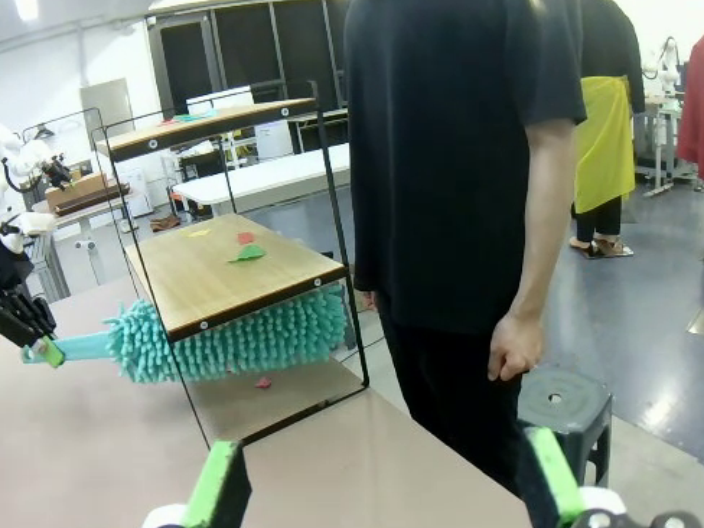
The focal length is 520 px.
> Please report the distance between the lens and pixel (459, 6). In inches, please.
22.4
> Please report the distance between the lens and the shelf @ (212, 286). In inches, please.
22.5
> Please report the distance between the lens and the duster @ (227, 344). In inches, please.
22.7
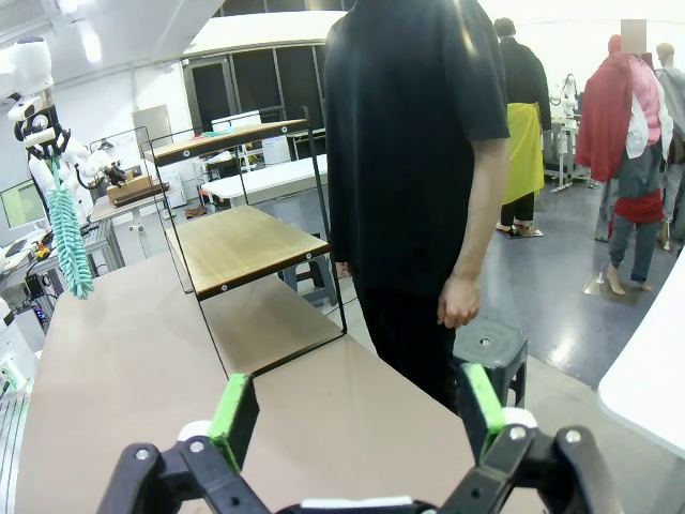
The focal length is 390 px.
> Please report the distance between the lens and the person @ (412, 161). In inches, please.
24.6
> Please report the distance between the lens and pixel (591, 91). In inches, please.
63.4
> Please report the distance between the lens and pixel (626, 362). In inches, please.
16.9
